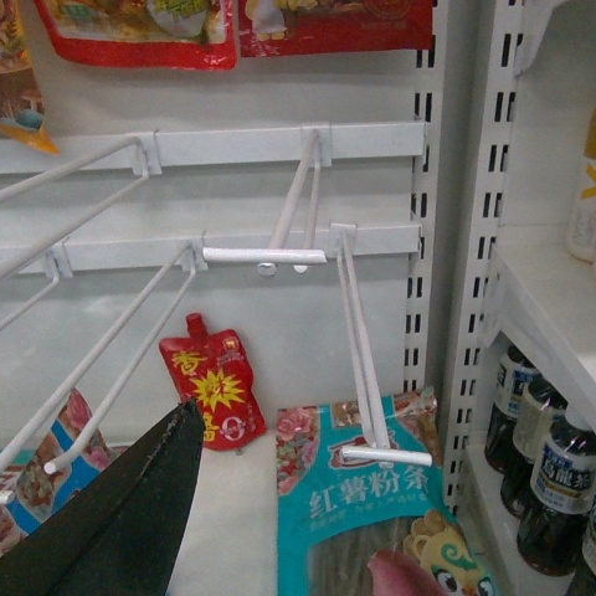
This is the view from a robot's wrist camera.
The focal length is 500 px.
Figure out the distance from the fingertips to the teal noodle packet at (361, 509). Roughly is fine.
About 42 centimetres.
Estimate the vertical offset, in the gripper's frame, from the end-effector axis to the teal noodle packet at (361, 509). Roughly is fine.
35 centimetres down.
